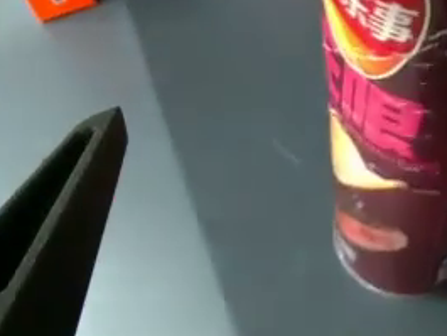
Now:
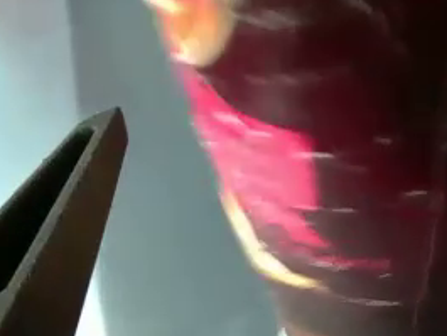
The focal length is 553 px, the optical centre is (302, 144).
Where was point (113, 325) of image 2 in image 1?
[219, 259]
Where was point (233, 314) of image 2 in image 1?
[305, 245]
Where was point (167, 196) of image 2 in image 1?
[243, 169]
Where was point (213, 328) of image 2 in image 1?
[292, 255]
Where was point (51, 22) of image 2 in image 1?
[123, 44]
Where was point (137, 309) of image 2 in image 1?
[235, 248]
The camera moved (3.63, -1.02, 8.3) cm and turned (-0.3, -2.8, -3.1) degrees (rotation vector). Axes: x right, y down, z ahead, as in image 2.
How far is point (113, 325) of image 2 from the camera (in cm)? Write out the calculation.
Same point in image 1: (219, 259)
Lens distortion: small
Without the rotation = (219, 259) rotated by (0.3, 2.8, 3.1) degrees = (241, 251)
Parallax in x = 241 - 113 = 128 px
Pixels from centre = 241 - 302 = -61 px
Depth = (focal length * move right - pixels from centre * move ahead) / parallax = (553 * 3.63 - (-61) * 8.3) / 128 = (2007.39 - (-506.3)) / 128 = 2513.69 / 128 = 19.6 cm
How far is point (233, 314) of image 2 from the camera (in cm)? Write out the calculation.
Same point in image 1: (305, 245)
Lens distortion: small
Without the rotation = (305, 245) rotated by (0.3, 2.8, 3.1) degrees = (327, 243)
Parallax in x = 327 - 233 = 94 px
Pixels from centre = 327 - 302 = 25 px
Depth = (focal length * move right - pixels from centre * move ahead) / parallax = (553 * 3.63 - 25 * 8.3) / 94 = (2007.39 - 207.5) / 94 = 1799.89 / 94 = 19.1 cm
